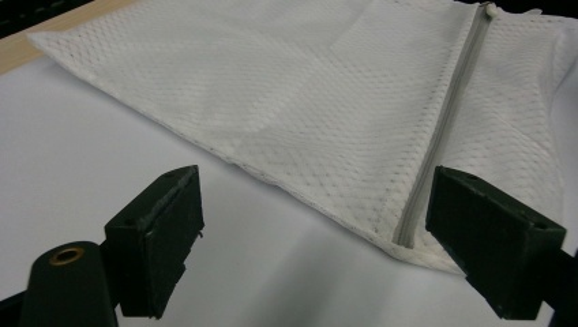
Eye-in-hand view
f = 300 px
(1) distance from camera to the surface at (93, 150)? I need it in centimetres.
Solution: Maybe 19.4 centimetres.
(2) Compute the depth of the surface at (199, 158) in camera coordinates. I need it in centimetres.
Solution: That's 19.2 centimetres.
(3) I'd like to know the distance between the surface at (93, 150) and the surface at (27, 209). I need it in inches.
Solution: roughly 1.9 inches
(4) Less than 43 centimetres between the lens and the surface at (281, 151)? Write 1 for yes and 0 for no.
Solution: 1
